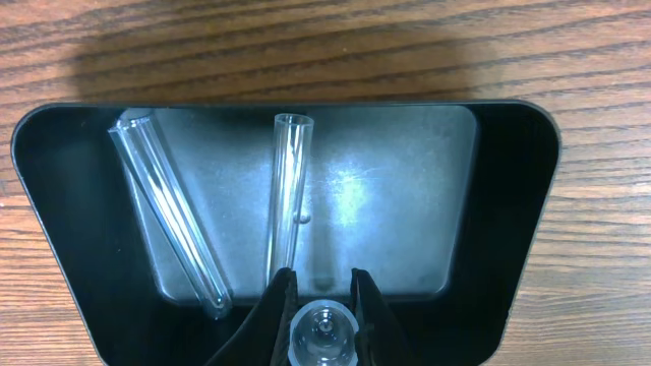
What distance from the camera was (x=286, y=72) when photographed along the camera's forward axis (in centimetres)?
13.9

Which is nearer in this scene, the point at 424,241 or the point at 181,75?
the point at 181,75

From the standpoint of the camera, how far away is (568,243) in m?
0.185

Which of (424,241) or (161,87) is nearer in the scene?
(161,87)

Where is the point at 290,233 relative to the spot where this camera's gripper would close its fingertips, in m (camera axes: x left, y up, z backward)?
(0.017, 0.007, -0.068)

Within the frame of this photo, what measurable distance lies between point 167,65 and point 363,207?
0.357ft

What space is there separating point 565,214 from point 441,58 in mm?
111

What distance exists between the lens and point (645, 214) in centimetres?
17.8

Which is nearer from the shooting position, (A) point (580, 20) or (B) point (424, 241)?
(A) point (580, 20)

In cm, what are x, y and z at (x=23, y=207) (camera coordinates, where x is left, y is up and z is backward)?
(14.8, -1.1, -16.3)

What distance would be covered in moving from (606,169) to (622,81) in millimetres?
43

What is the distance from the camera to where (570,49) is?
0.142 meters

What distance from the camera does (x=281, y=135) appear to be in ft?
0.480

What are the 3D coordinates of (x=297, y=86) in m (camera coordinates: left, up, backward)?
(0.011, 0.042, -0.142)

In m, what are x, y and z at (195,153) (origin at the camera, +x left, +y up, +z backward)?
(0.059, 0.015, -0.153)

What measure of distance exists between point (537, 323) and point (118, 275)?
0.793 feet

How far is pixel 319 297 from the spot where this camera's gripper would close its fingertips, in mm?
17

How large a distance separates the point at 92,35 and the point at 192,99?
4.4 centimetres

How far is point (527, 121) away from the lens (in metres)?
0.125

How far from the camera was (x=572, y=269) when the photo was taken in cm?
19.2

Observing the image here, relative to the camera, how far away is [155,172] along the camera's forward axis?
152 millimetres

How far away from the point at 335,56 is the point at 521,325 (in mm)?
200

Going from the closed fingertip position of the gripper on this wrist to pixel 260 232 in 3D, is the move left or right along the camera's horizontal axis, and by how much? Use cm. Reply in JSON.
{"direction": "left", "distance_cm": 3.3}

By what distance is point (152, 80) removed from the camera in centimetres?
13.9

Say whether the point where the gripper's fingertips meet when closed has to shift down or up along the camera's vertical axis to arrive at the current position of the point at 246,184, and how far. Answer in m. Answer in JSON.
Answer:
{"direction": "up", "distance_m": 0.031}
